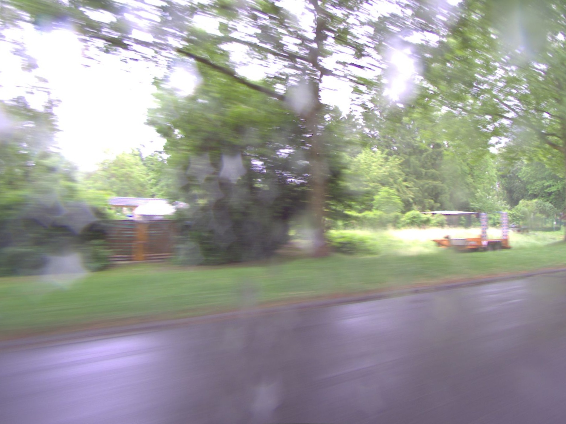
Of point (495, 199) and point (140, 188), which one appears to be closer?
point (495, 199)

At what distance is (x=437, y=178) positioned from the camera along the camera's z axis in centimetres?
4971

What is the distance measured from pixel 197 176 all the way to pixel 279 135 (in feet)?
13.5

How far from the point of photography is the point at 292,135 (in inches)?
615

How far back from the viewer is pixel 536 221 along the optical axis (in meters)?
46.3

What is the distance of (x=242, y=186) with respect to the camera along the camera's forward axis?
16.4m

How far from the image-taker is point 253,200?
17.2 m

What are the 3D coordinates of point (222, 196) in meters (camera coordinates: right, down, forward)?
(-3.07, -0.73, 17.99)

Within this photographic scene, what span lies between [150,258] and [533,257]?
15.9 meters

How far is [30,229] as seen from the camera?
49.2ft

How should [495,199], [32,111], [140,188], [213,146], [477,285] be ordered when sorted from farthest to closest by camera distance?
[140,188], [495,199], [32,111], [213,146], [477,285]

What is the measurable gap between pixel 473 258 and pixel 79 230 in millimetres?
15745

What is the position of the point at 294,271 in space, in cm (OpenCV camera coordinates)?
(26, 120, 726)

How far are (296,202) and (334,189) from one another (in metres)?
2.13

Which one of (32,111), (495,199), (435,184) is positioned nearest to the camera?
(32,111)

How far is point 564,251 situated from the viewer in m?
11.2

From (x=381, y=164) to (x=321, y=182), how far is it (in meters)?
39.0

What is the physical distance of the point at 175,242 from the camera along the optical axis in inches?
694

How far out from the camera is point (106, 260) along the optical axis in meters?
16.9

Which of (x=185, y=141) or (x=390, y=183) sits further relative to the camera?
(x=390, y=183)

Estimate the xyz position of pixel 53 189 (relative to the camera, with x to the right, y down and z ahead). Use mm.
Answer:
(-9327, -896, 14841)

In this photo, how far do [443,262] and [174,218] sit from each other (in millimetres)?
13312
